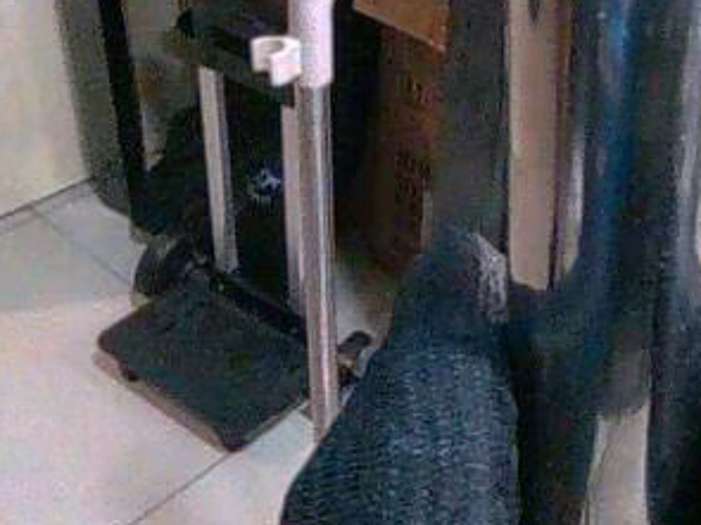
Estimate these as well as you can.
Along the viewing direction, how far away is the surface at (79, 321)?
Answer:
124.6 cm
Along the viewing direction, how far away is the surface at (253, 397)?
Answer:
108.7 cm
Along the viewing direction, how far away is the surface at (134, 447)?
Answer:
108.9 cm
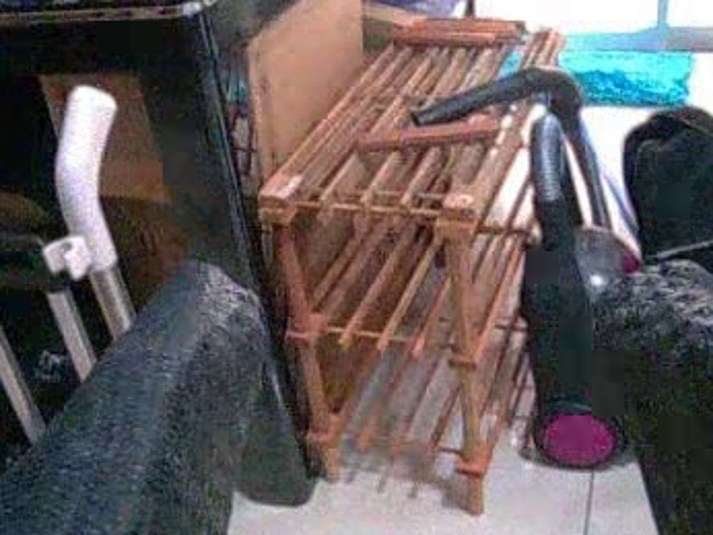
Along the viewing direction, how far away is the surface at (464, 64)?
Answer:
113.7 cm
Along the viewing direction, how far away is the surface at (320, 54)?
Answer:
109.1 cm
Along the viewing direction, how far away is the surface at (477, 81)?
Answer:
110.0 cm
